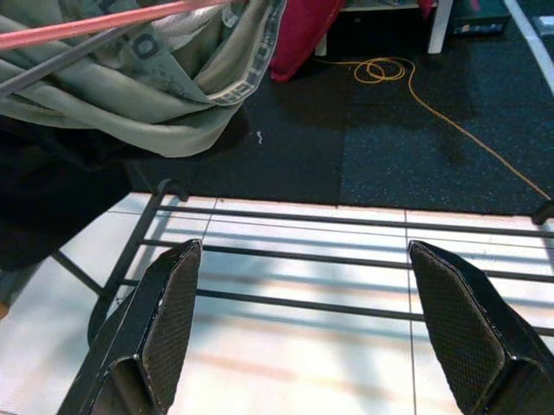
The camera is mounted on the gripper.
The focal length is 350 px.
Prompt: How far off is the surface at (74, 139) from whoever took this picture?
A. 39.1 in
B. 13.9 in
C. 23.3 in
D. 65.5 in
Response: B

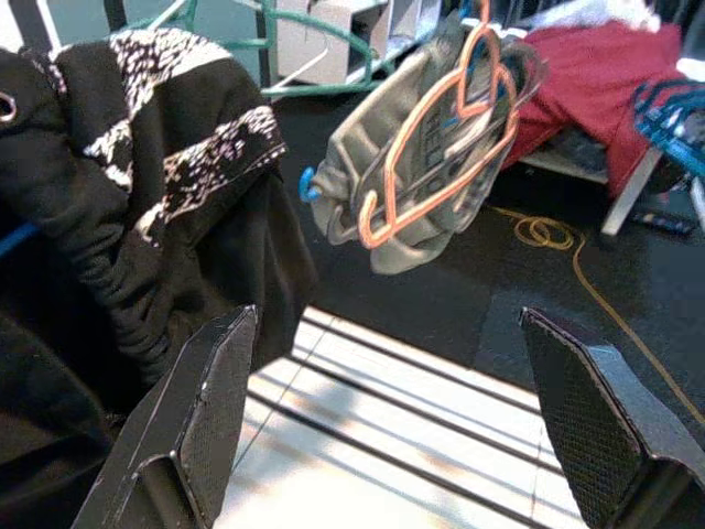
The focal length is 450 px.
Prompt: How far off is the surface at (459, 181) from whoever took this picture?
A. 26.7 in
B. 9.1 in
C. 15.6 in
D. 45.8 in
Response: C

